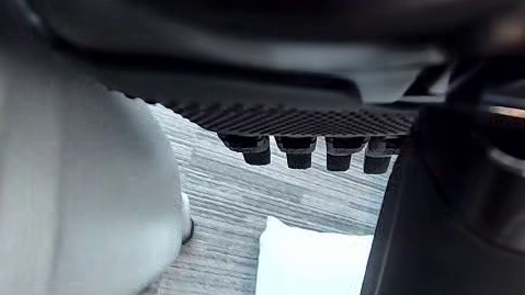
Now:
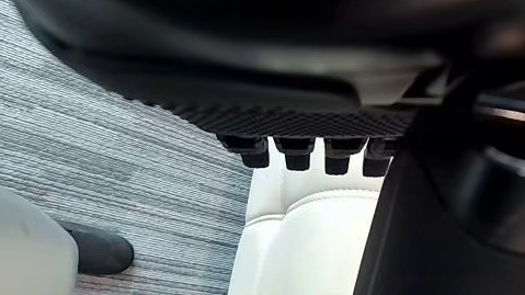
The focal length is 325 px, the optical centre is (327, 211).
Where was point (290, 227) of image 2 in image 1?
hidden
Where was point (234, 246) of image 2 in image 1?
hidden
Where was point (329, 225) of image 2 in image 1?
out of view
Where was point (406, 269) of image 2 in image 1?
on the gripper
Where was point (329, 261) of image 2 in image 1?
out of view
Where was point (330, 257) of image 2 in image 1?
out of view
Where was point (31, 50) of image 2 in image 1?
hidden
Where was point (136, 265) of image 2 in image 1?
hidden
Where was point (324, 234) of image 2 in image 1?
out of view
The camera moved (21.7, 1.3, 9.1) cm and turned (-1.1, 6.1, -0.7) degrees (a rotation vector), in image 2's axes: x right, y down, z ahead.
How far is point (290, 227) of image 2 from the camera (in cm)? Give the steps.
Match in image 1: hidden, so can't triangulate
Estimated depth ~ 35.4 cm
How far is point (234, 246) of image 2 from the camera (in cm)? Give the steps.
Match in image 1: hidden, so can't triangulate
Estimated depth ~ 60.5 cm
